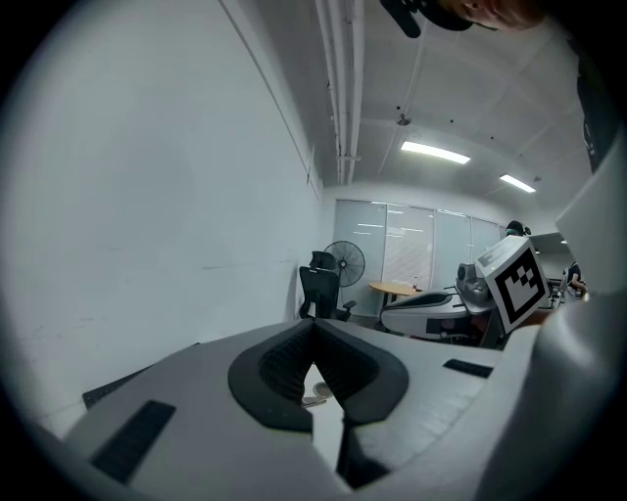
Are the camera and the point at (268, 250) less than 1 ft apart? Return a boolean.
False
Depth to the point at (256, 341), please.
0.2 ft.
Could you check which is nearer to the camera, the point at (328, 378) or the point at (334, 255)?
The point at (328, 378).
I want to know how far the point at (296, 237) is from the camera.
5.2 ft.
